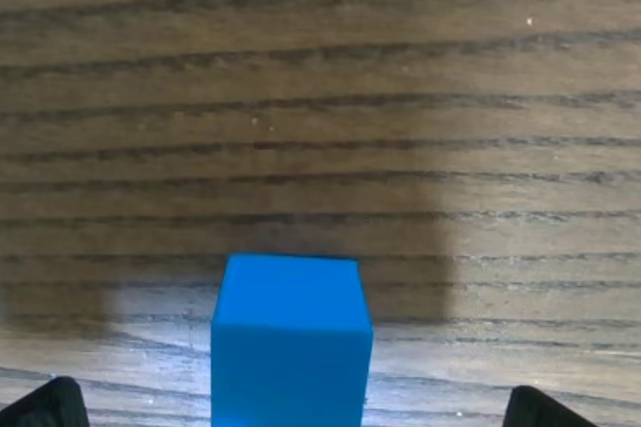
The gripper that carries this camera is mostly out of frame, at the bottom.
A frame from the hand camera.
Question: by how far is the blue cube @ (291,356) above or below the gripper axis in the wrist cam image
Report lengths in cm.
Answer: Up: 1.6 centimetres.

